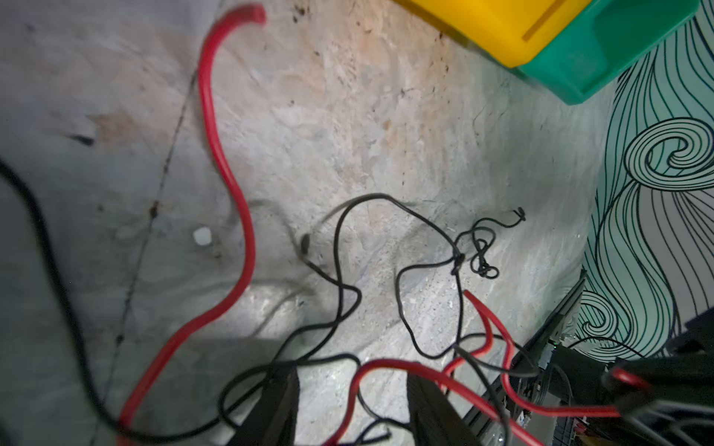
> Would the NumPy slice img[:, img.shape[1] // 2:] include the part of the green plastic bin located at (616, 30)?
yes
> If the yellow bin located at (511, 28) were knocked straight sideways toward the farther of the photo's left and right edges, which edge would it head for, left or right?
left
